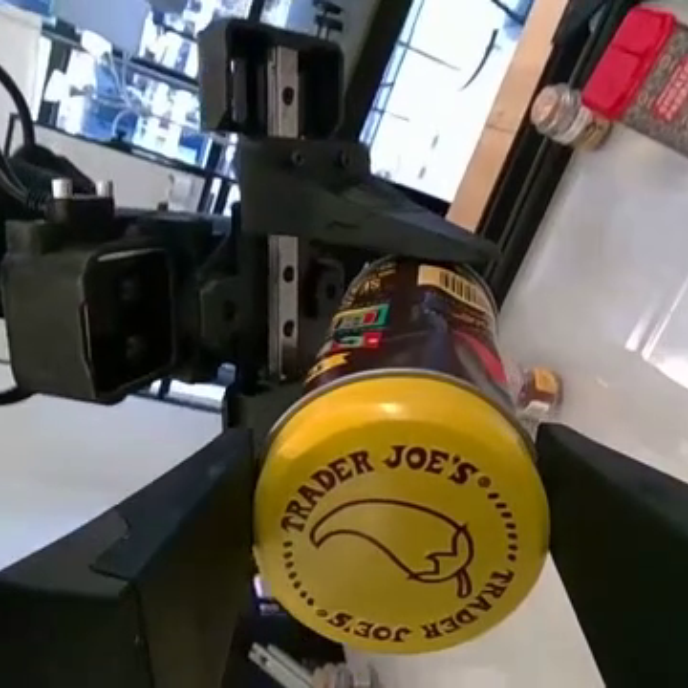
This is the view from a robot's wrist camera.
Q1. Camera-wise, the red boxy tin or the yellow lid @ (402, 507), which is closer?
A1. The yellow lid

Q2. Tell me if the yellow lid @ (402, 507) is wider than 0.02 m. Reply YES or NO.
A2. YES

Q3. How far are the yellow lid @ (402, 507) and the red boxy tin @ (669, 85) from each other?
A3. 0.394 m

